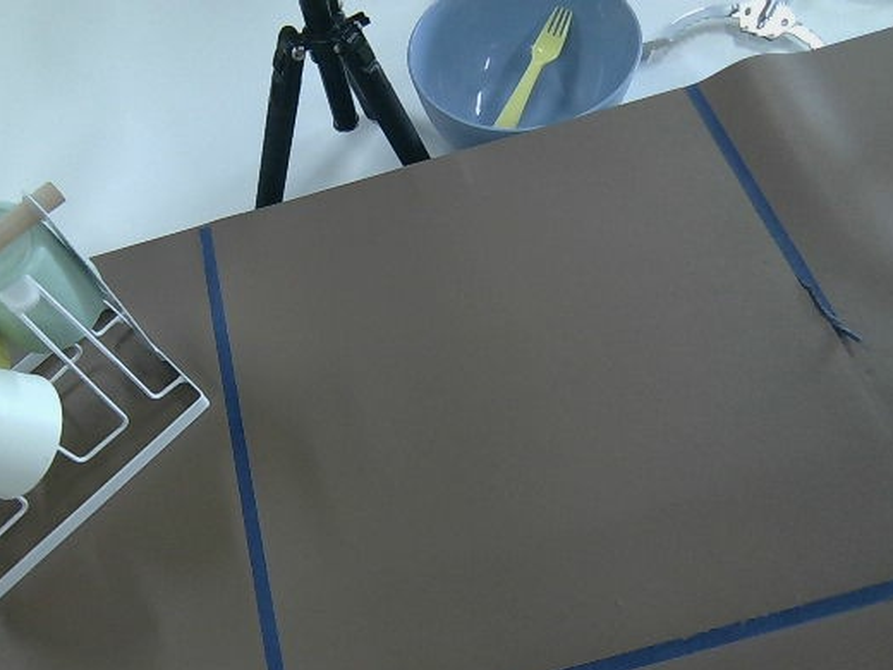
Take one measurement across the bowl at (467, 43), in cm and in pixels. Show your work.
Actual span: about 18.7 cm
Opposite edges: (411, 73), (632, 73)
Span in pixels = 632 - 411 = 221 px
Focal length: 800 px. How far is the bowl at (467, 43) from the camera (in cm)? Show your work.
Depth = focal length * actual span / span in pixels = 800 * 18.7 / 221 = 67.7 cm
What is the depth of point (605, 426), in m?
0.517
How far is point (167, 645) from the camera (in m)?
0.497
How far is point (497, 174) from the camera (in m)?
0.614
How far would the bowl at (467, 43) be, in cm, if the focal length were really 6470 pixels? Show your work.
Depth = focal length * actual span / span in pixels = 6470 * 18.7 / 221 = 547.5 cm
